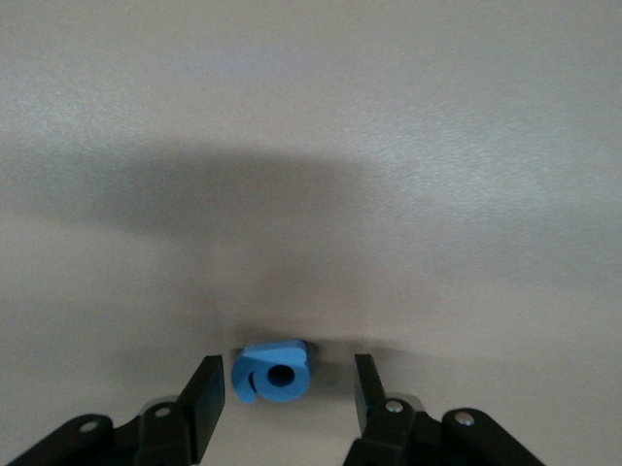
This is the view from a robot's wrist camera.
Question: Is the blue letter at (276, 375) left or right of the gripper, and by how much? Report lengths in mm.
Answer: Left 5 mm

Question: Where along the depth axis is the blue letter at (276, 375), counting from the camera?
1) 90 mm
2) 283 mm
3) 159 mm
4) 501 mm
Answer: 3

